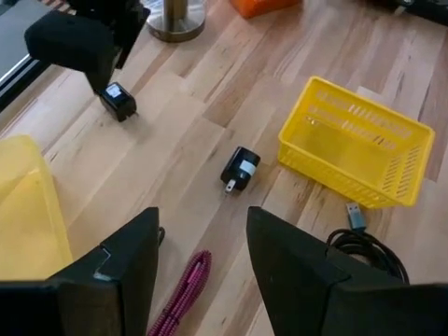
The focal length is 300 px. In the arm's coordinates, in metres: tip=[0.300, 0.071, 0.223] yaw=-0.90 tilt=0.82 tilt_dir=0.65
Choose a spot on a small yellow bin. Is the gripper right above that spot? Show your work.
Small yellow bin: at (356, 140)
Spot straight below the gripper: (188, 288)
Gap right in the picture ≈ 0.234 m
Gap up in the picture ≈ 0.190 m
Picture right, in the arm's axes = (cos(yaw), sin(yaw)) = (cos(-0.90), sin(-0.90)) = (0.622, -0.783)
Picture up, in the arm's axes = (-sin(yaw), cos(yaw)) = (0.783, 0.622)
Move = gap right · picture right + gap up · picture up = 0.234 · (0.622, -0.783) + 0.190 · (0.783, 0.622) = (0.294, -0.065) m
New position = tip + move = (0.300, 0.071) + (0.294, -0.065) = (0.594, 0.006) m
Length of the move = √(0.294² + (-0.065)²) = 0.301 m
Lined up (within 0.02 m)? 0.301 ≥ 0.02, so no
